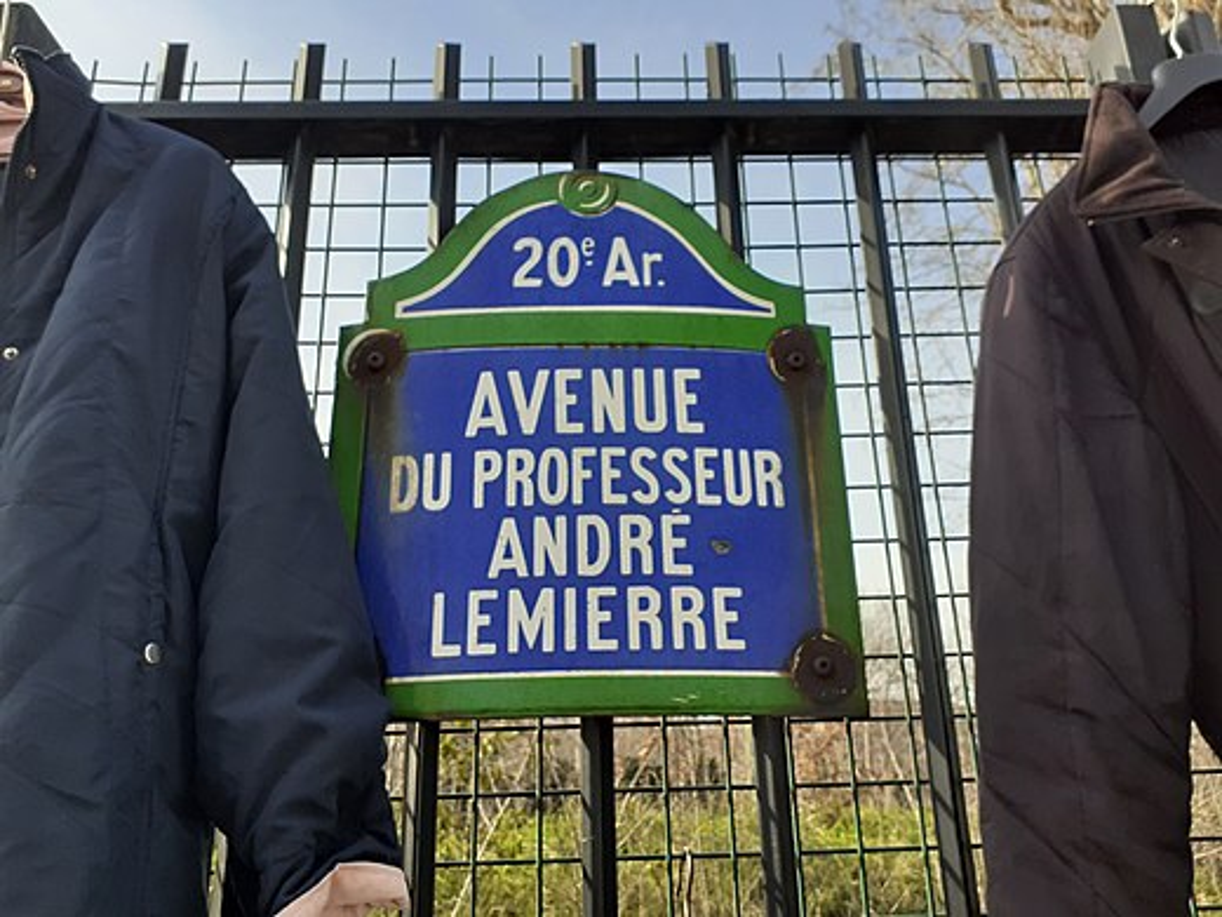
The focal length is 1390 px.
<question>How far does the jacket collar seen at 1126,163 sit from the black vertical fence bar seen at 299,179? I need it in inches. Answer in JSON.</question>
<answer>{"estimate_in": 30.8}</answer>
<question>Farther one, the jacket collar seen at 1126,163 or the black vertical fence bar seen at 299,179? Answer in JSON.</question>
<answer>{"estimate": "black vertical fence bar"}</answer>
<question>How far does the camera sit from the jacket sleeve seen at 1075,605? I need it in inches. Answer in JSON.</question>
<answer>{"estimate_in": 41.0}</answer>
<question>Checking: how far is the spot at 142,278 from my camera right now? I need it in inches. Answer in JSON.</question>
<answer>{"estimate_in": 44.0}</answer>
<question>What's the distance from my viewpoint to the spot at 1209,353? I need it in inches. Answer in JSON.</question>
<answer>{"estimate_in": 43.4}</answer>
<question>What depth does the camera see the spot at 198,288 at? I need it in inches. Answer in JSON.</question>
<answer>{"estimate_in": 45.5}</answer>
